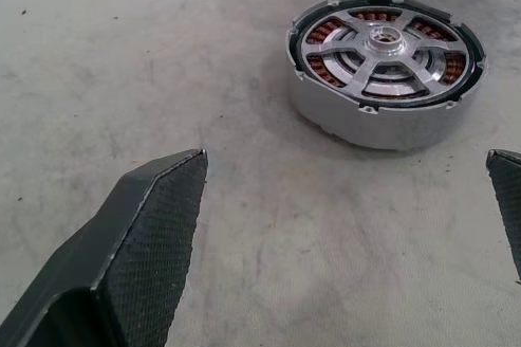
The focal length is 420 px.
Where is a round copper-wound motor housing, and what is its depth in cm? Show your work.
Pixel: (385, 75)
Endpoints: (291, 63), (477, 82)
Size in pixels = sqrt((477 - 291)^2 + (82 - 63)^2) = 187 px
Physical size ≈ 8.7 cm
Depth = focal length * physical size / size in pixels = 420 * 8.7 / 187 = 19.5 cm
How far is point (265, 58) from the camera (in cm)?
24.4
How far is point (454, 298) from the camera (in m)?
0.150
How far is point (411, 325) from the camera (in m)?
0.143
